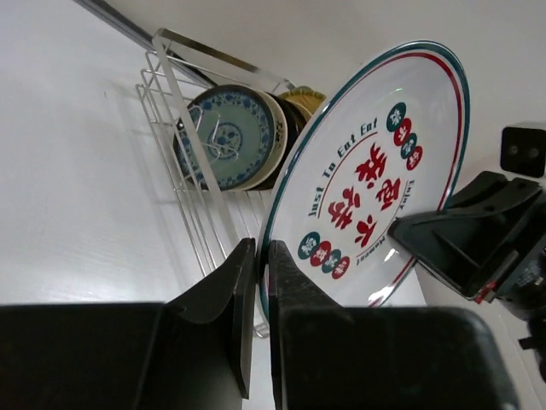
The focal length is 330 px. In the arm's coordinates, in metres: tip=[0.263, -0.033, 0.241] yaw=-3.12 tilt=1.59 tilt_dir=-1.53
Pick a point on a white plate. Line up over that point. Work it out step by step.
White plate: pixel (357, 174)
Spot straight below the gripper: (262, 245)
Gap right in the picture: about 0.040 m
Gap up in the picture: about 0.050 m
Picture right, in the arm's axes = (cos(yaw), sin(yaw)) = (cos(-3.12), sin(-3.12)) = (-1.000, -0.022)
Picture up, in the arm's axes = (-sin(yaw), cos(yaw)) = (0.022, -1.000)
Move = gap right * picture right + gap up * picture up = 0.040 * (-1.000, -0.022) + 0.050 * (0.022, -1.000) = (-0.039, -0.051) m
New position = tip + move = (0.263, -0.033) + (-0.039, -0.051) = (0.224, -0.084) m
Distance to move = sqrt((-0.039)^2 + (-0.051)^2) = 0.064 m
Lined up before moving (within 0.02 m)? 0.064 >= 0.02, so no
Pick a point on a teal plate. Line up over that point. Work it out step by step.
Teal plate: pixel (240, 147)
Spot straight below the gripper: (262, 245)
Gap right in the picture: about 0.081 m, ignoring height (the point only appears left of the landing spot because of the viewpoint)
Gap up in the picture: about 0.271 m
Picture right, in the arm's axes = (cos(yaw), sin(yaw)) = (cos(-3.12), sin(-3.12)) = (-1.000, -0.022)
Picture up, in the arm's axes = (-sin(yaw), cos(yaw)) = (0.022, -1.000)
Move = gap right * picture right + gap up * picture up = 0.081 * (-1.000, -0.022) + 0.271 * (0.022, -1.000) = (-0.075, -0.273) m
New position = tip + move = (0.263, -0.033) + (-0.075, -0.273) = (0.188, -0.306) m
Distance to move = sqrt((-0.075)^2 + (-0.273)^2) = 0.283 m
Lined up before moving (within 0.02 m)? 0.283 >= 0.02, so no
